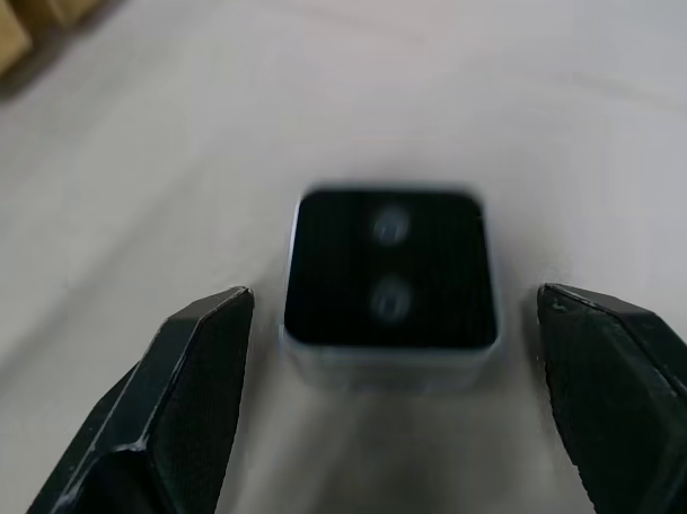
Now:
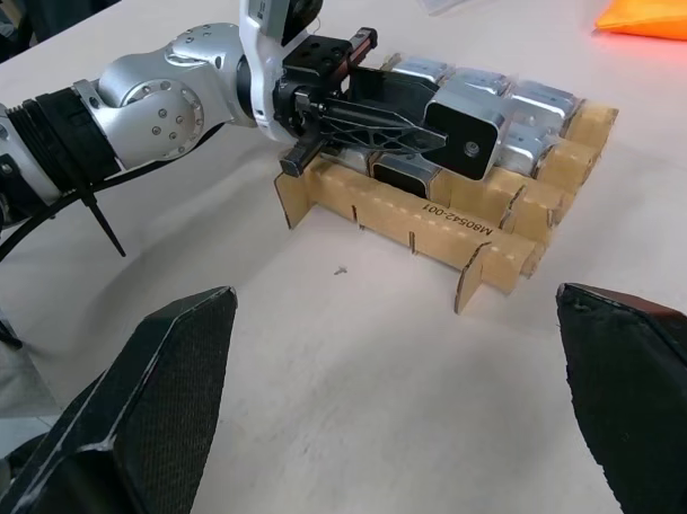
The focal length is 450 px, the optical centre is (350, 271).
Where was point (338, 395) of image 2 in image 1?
out of view
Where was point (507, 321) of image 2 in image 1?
out of view
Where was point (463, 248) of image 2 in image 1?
out of view
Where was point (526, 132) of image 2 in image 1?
out of view
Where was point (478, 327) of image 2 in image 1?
out of view
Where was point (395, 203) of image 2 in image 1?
out of view
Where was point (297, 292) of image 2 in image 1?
out of view
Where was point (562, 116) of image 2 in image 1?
out of view
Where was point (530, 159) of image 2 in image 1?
out of view
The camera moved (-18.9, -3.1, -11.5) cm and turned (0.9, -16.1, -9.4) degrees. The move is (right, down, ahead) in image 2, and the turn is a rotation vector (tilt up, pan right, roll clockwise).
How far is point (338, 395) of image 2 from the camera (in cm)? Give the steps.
In image 1: out of view, so can't triangulate
Depth ~ 23.9 cm
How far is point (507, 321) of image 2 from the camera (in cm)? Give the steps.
In image 1: out of view, so can't triangulate
Depth ~ 24.6 cm
